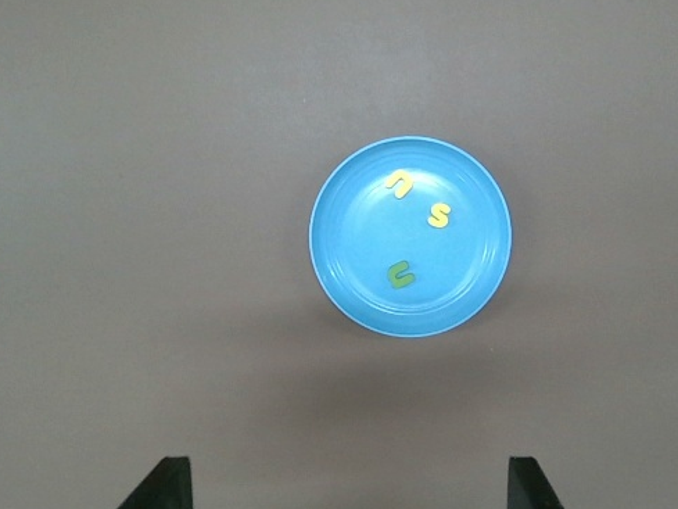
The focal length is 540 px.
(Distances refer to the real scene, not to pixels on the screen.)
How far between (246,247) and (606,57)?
40.5 centimetres

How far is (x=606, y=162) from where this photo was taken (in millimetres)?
519

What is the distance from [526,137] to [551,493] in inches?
18.00

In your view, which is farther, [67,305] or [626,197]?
[67,305]

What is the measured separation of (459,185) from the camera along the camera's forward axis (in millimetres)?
527

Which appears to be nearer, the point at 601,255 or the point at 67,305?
the point at 601,255

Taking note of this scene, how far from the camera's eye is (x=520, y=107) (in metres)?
0.520

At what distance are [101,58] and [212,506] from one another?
0.484 meters

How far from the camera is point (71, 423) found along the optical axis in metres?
0.603

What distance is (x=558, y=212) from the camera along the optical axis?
0.530 m

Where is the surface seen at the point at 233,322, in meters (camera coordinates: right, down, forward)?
(-0.109, 0.071, 0.573)

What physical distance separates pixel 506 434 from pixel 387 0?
46.2cm

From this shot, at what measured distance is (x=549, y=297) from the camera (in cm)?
54.1

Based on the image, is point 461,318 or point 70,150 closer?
point 461,318

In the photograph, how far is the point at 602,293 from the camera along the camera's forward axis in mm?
536

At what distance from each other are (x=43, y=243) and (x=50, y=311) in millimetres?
72

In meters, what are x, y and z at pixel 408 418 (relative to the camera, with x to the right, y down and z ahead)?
(0.075, 0.176, 0.570)

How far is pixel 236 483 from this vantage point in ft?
1.956

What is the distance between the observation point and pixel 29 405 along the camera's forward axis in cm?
60.4

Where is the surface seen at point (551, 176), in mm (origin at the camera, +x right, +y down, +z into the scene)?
(214, -78, 526)

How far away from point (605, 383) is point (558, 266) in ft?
0.454
